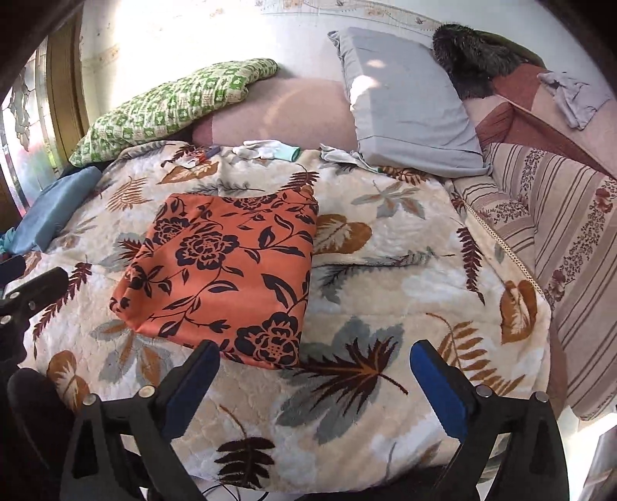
Looking at this photo, what's the depth of the garment located at (228,270)? A rough figure will do.
262 millimeters
Along the viewing direction, how far away is point (282,213)? A rough figure will do.
331 millimeters
Let me know the depth of point (275,315). A rough figure will do.
237 millimeters
Estimate depth: point (440,368). A rough figure will do.
81 millimeters
